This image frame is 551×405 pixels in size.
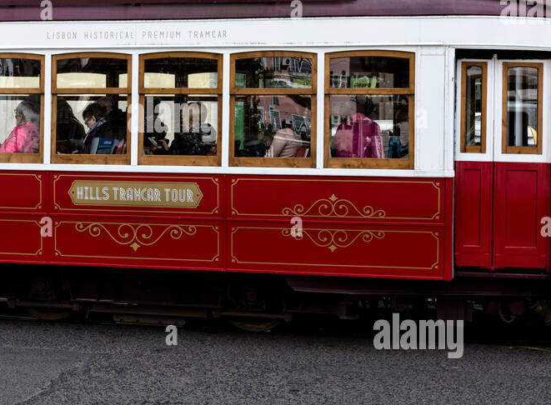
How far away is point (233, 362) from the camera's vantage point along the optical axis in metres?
7.20

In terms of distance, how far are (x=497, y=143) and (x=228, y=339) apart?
2.60 m

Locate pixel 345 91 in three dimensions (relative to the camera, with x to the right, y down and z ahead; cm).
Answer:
(54, -87, 781)

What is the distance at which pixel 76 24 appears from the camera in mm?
7958

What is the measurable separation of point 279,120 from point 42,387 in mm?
2873

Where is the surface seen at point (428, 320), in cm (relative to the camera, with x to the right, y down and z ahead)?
(128, 99, 858)

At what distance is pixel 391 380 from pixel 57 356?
2387 mm

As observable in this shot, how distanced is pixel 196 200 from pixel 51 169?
1.25 meters

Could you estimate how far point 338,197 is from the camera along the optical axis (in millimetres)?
7864

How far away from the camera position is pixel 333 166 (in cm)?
785

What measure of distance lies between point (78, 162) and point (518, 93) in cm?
353

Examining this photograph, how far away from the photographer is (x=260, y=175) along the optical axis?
7.92 m

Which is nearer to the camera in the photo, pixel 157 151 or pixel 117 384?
pixel 117 384

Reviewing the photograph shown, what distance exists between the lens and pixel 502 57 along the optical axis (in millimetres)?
7833

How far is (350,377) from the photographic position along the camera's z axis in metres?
6.90

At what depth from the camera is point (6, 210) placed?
8180 millimetres

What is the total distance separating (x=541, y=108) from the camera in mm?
7838

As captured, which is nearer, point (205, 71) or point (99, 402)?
point (99, 402)

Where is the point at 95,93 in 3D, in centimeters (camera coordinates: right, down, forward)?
(-147, -89, 801)

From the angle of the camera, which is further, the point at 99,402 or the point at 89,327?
the point at 89,327

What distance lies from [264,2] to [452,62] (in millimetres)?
1530
